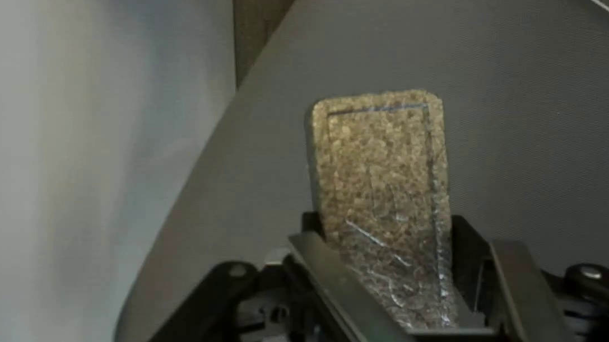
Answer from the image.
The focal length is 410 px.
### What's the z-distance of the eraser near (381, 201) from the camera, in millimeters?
155

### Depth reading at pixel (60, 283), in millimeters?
445

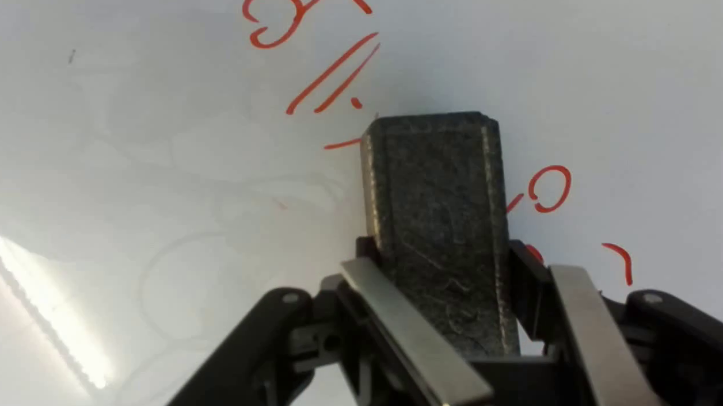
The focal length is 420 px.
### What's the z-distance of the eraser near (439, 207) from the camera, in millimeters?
154

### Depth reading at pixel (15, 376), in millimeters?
179

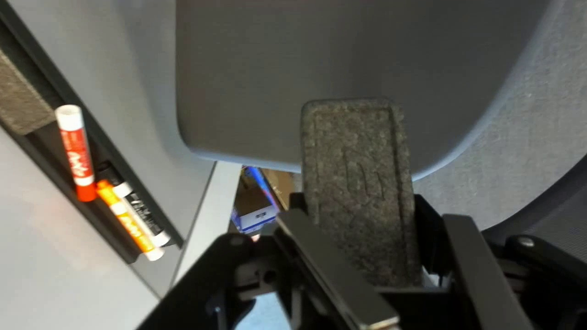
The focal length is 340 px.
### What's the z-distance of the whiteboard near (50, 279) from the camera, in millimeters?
352

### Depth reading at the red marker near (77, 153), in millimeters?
341

